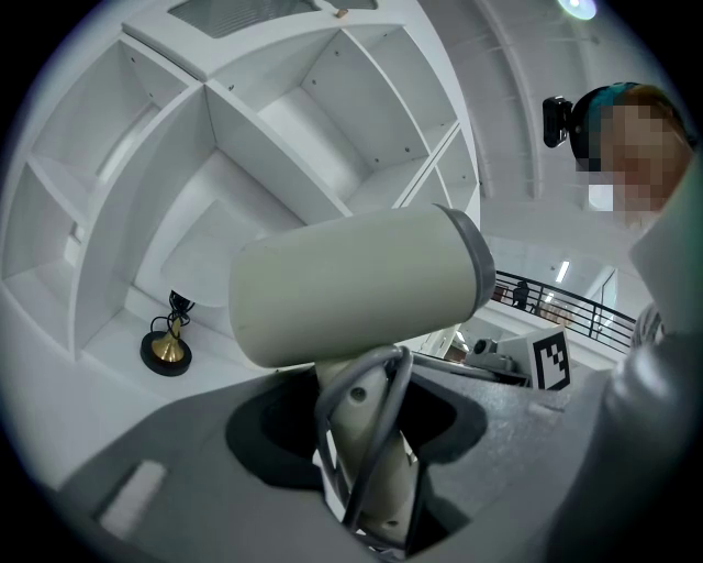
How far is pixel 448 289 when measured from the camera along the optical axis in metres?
0.067

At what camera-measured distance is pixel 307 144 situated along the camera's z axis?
391mm

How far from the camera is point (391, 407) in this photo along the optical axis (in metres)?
0.063

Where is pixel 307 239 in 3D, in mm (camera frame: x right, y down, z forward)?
(-20, -21, 71)

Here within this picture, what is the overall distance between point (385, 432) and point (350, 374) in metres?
0.034

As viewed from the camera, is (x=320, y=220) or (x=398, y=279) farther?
(x=320, y=220)

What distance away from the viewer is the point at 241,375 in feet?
1.331

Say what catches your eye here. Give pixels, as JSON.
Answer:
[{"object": "cord", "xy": [324, 401]}]

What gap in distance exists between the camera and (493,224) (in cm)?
353.9

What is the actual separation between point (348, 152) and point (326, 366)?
62.2cm

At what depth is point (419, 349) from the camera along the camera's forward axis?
1.215 metres

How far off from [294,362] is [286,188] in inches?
13.96

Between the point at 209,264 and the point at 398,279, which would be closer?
the point at 398,279

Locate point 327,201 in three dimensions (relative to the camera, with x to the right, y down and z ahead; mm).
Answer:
(-42, -142, 262)

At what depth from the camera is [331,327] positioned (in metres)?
0.066

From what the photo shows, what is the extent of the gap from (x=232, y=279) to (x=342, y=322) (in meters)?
0.056

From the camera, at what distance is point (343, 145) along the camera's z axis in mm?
449
